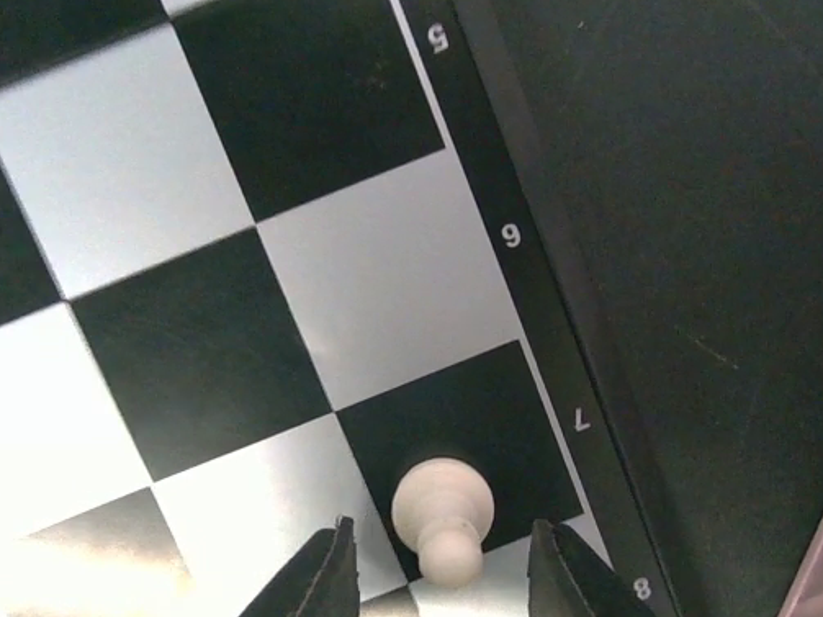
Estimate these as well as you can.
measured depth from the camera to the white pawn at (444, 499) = 0.095m
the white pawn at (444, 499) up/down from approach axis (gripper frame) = up 0.009m
